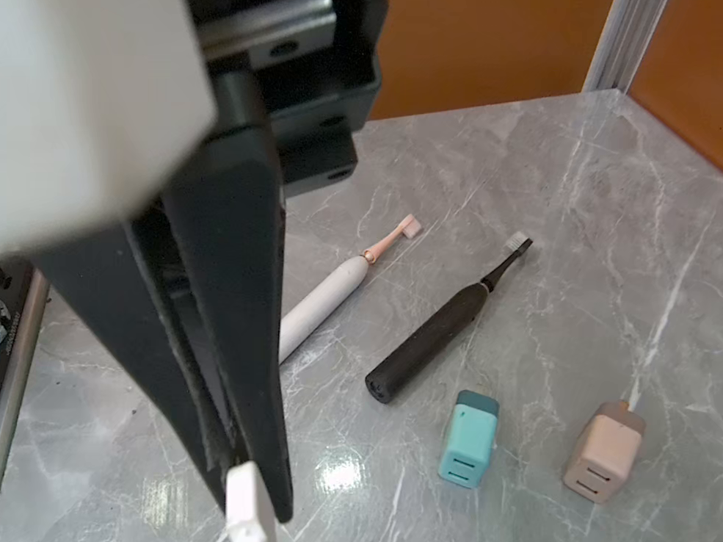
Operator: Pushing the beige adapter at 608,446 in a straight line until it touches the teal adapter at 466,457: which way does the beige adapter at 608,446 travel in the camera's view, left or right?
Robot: left
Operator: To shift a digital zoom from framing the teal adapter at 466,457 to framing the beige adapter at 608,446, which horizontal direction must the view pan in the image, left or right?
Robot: right
